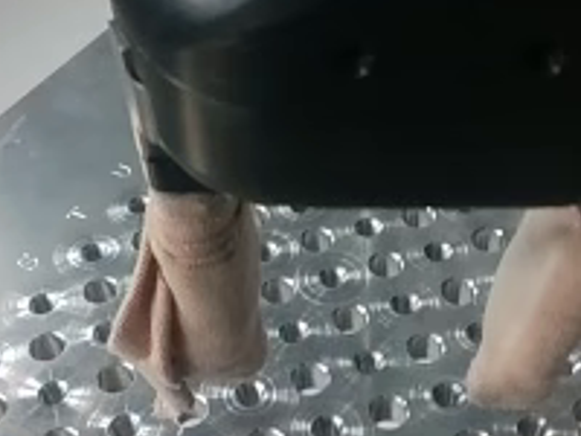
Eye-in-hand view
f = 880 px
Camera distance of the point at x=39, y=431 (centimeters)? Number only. 19.5
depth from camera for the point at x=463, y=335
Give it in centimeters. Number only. 20.7
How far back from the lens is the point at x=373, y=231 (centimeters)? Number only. 23.4
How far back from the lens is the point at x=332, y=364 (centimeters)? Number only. 20.3
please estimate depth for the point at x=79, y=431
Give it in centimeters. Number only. 19.4
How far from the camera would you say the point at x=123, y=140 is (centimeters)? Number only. 26.7
